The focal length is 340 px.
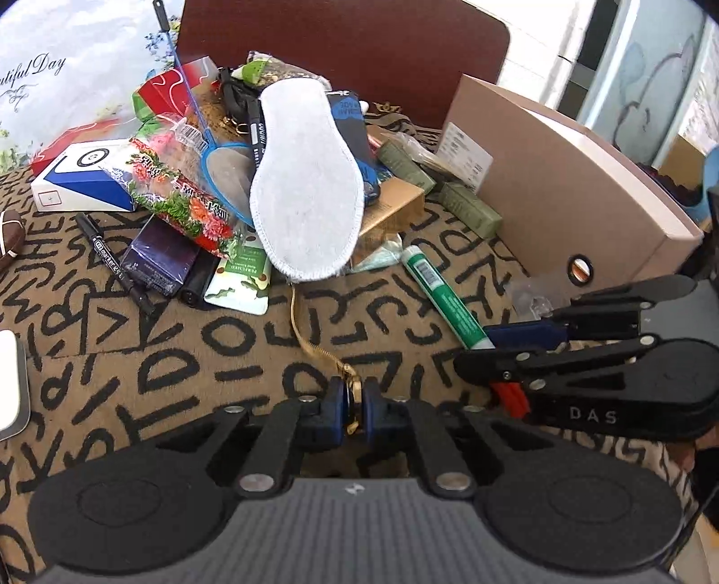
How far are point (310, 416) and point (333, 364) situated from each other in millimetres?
78

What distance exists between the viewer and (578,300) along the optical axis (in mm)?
174

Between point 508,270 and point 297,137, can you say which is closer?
point 297,137

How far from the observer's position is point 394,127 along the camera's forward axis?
41.6 centimetres

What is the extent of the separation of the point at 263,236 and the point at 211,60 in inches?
12.03

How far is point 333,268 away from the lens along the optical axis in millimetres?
190

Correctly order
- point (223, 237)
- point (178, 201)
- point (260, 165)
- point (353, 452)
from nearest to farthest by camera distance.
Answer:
1. point (353, 452)
2. point (178, 201)
3. point (223, 237)
4. point (260, 165)

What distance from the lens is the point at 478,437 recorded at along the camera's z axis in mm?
77

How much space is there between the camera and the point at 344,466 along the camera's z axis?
13.6cm

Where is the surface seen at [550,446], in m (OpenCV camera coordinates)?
(0.049, 0.036, 0.067)

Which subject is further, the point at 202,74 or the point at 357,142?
the point at 202,74

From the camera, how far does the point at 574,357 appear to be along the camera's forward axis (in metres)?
0.121

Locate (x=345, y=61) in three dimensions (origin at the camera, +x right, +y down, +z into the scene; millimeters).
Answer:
(-12, -331, 368)

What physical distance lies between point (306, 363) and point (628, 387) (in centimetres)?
15.2

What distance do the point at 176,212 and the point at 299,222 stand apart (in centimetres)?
7.5

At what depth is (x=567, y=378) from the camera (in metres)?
0.115

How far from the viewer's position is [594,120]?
0.600 metres
